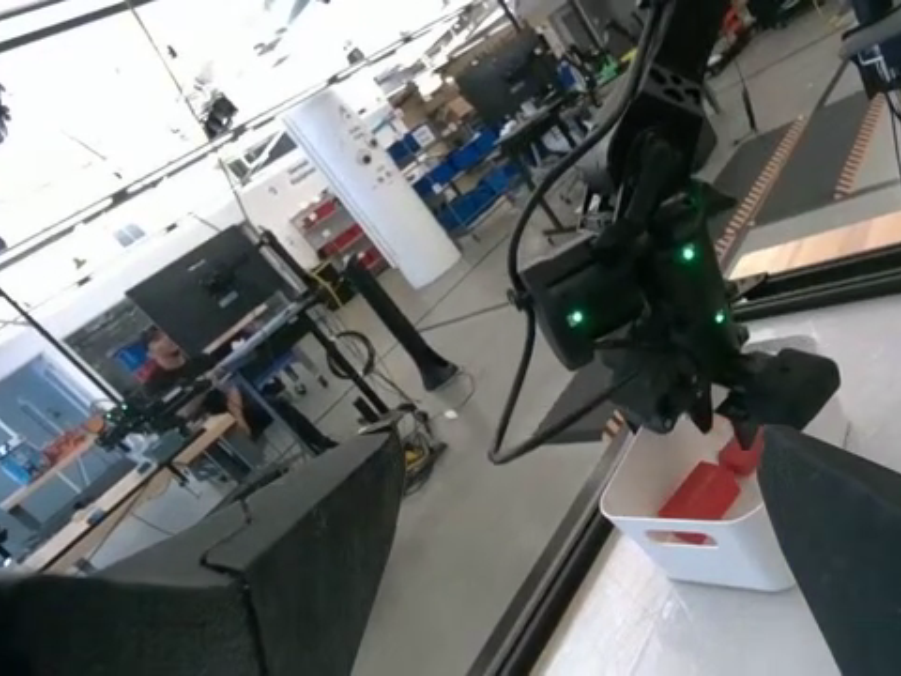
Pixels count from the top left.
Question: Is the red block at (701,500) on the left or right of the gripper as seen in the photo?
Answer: The answer is right.

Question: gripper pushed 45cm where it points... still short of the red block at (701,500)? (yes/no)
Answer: No

